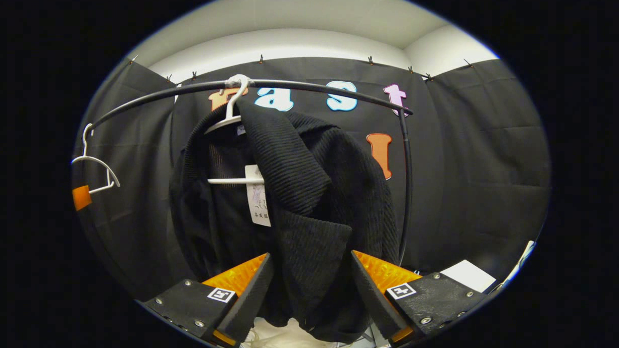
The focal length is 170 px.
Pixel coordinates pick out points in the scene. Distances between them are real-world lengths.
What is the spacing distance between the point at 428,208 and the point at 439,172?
332 millimetres

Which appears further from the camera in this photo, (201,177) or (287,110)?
(287,110)

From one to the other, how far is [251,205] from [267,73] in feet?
3.719

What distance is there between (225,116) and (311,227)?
211 mm

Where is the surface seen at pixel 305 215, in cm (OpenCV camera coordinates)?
(-0.3, 3.8, 12.4)

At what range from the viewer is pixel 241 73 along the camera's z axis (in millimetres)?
899

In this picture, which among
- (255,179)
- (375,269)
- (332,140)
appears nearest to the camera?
(375,269)

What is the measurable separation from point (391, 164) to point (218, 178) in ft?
3.241

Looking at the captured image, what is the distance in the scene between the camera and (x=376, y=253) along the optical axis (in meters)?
0.130

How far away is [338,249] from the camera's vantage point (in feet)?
0.396

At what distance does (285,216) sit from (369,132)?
3.095 ft

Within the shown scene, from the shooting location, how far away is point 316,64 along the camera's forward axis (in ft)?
3.029

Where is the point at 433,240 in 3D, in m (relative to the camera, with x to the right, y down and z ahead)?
(1.088, 0.645, 0.958)

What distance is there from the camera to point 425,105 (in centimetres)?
94.7

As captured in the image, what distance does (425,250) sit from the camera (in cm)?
96.1

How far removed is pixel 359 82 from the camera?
0.920 metres

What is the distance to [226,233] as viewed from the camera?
0.213 metres

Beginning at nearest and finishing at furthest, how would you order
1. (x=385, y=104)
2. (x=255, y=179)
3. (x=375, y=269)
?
(x=375, y=269) → (x=255, y=179) → (x=385, y=104)

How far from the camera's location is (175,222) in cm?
23.3

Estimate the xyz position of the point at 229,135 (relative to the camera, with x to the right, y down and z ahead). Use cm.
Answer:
(-12.1, -6.8, 21.6)

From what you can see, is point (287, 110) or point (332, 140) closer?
point (332, 140)

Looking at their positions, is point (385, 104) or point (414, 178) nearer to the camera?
point (385, 104)

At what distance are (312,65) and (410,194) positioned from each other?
44.79 inches
